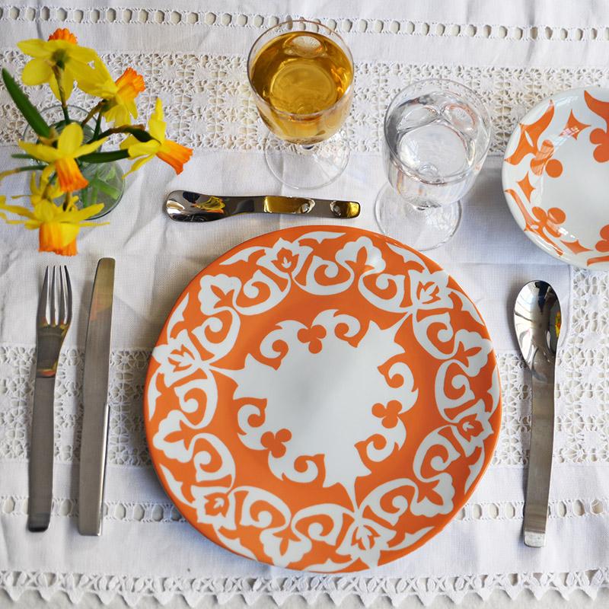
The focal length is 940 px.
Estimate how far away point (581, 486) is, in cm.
70.4
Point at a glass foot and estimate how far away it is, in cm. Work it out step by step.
Location: (416, 221)
Edge pixels: (374, 209), (455, 231)
Size in the image = sqrt((455 - 374)^2 + (231 - 209)^2) = 84 px
True size: about 6.6 cm
Depth = focal length * true size / size in the image = 940 * 6.6 / 84 = 73.9 cm
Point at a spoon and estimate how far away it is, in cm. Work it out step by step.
Location: (541, 365)
Edge pixels: (539, 281), (539, 546)
Size in the image = 546 - 281 = 265 px
True size: about 20.0 cm
Depth = focal length * true size / size in the image = 940 * 20.0 / 265 = 70.9 cm
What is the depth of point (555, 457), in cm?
70.9
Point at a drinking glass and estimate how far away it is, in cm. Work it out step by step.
Location: (431, 161)
Edge pixels: (411, 244), (449, 81)
Size in the image = sqrt((449 - 411)^2 + (244 - 81)^2) = 167 px
True size: about 12.9 cm
Depth = focal length * true size / size in the image = 940 * 12.9 / 167 = 72.6 cm
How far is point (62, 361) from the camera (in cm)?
71.3
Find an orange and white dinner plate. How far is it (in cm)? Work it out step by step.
Location: (321, 400)
Edge pixels: (148, 439), (492, 357)
Size in the image = sqrt((492 - 148)^2 + (439 - 357)^2) = 354 px
True size: about 25.9 cm
Depth = focal length * true size / size in the image = 940 * 25.9 / 354 = 68.8 cm
